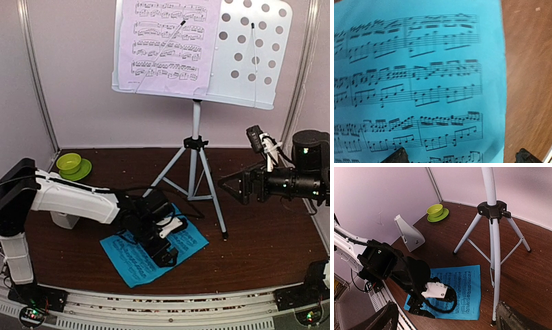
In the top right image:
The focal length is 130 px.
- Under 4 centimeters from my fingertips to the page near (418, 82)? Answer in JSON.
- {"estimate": false}
